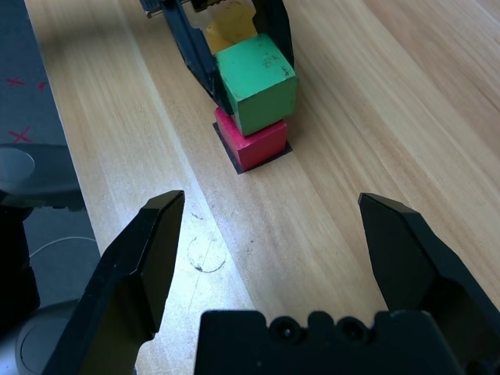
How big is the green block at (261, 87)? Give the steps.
Real span: about 5.5 cm
Opposite edges: (243, 41), (275, 121)
Span in pixels = sqrt((275 - 243)^2 + (121 - 41)^2) = 86 px
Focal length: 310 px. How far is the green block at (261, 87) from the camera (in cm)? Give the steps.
Depth = focal length * real span / span in pixels = 310 * 5.5 / 86 = 19.8 cm
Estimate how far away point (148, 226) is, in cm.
9.6
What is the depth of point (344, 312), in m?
0.206
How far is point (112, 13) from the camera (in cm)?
32.9
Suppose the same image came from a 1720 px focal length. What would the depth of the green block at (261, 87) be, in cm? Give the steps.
Depth = focal length * real span / span in pixels = 1720 * 5.5 / 86 = 110.0 cm
